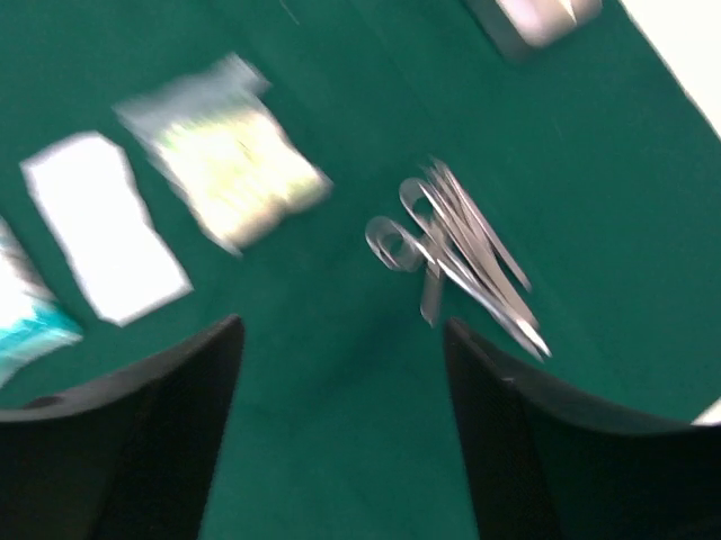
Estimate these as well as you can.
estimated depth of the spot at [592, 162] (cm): 36
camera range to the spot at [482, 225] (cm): 33
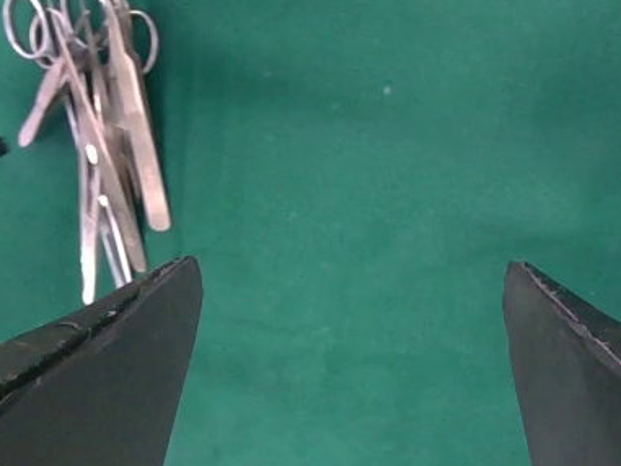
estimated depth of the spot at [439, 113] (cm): 23
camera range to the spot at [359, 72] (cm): 24
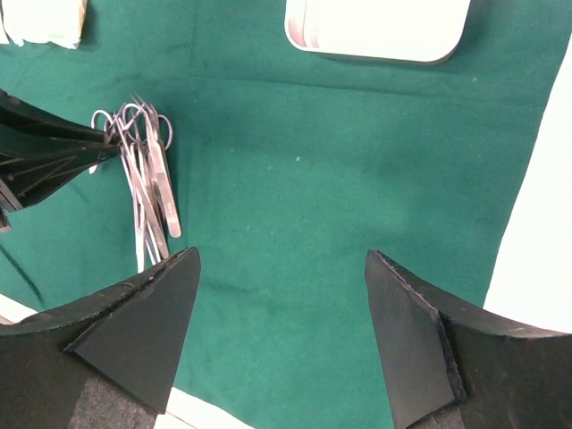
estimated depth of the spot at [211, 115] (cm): 26
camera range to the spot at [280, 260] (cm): 27
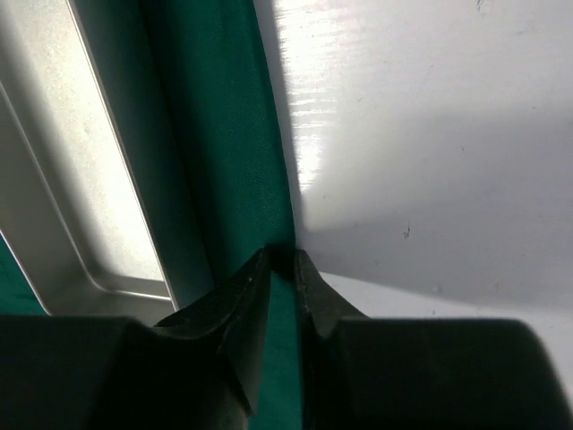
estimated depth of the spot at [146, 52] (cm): 12
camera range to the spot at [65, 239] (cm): 19
